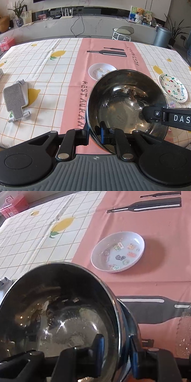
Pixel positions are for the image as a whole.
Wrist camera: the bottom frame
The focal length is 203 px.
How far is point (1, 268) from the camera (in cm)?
49.5
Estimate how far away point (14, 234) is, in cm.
59.6
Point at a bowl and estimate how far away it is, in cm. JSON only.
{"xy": [55, 315], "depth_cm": 17.0}
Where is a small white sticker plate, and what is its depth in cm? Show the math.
Position in the image: (118, 251)
Edge pixels: (91, 263), (144, 241)
Size in pixels = √((144 − 91)² + (263 − 241)²) = 57 px
Physical size ≈ 9.9 cm
Depth = focal length × physical size ÷ size in pixels = 203 × 9.9 ÷ 57 = 35.3 cm
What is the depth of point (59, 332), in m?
0.166
